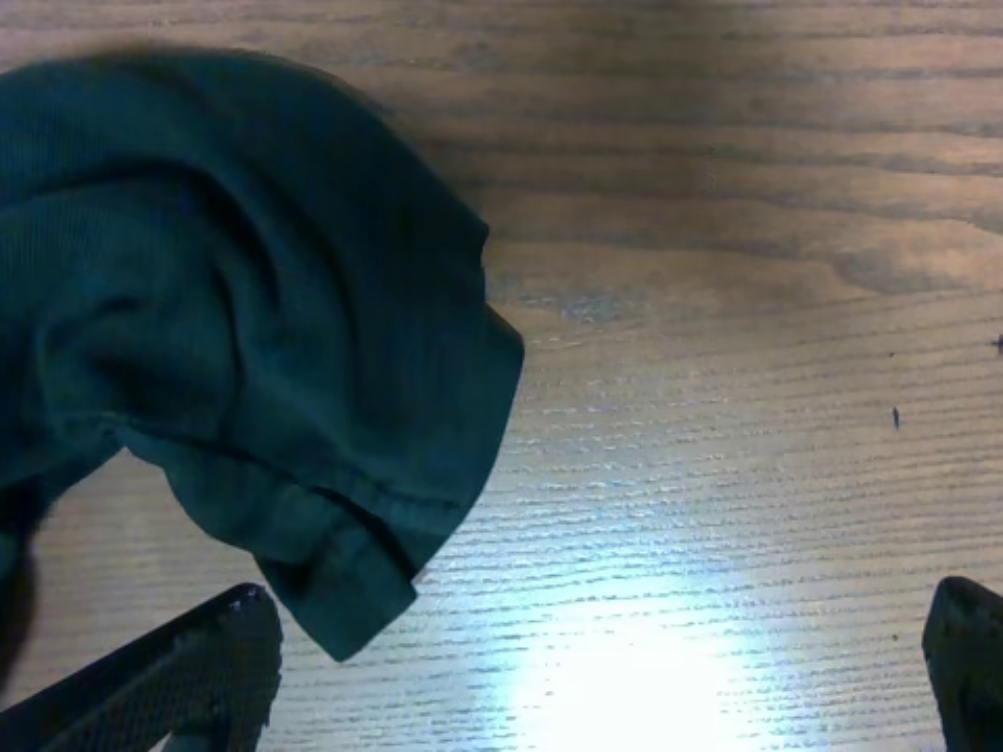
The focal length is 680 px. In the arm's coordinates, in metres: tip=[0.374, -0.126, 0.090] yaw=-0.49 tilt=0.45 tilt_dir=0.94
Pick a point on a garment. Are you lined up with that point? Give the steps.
Garment: at (199, 278)
Where the gripper would land: (560, 489)
Gap right in the picture: about -0.088 m
Gap up in the picture: about 0.055 m
Picture right, in the arm's axes = (cos(yaw), sin(yaw)) = (cos(-0.49), sin(-0.49)) = (0.882, -0.471)
Picture up, in the arm's axes = (-sin(yaw), cos(yaw)) = (0.471, 0.882)
Move = gap right * picture right + gap up * picture up = -0.088 * (0.882, -0.471) + 0.055 * (0.471, 0.882) = (-0.052, 0.090) m
New position = tip + move = (0.374, -0.126) + (-0.052, 0.090) = (0.322, -0.036) m
Length of the move = sqrt((-0.052)^2 + 0.090^2) = 0.104 m
Lined up (within 0.02 m)? 0.104 >= 0.02, so no
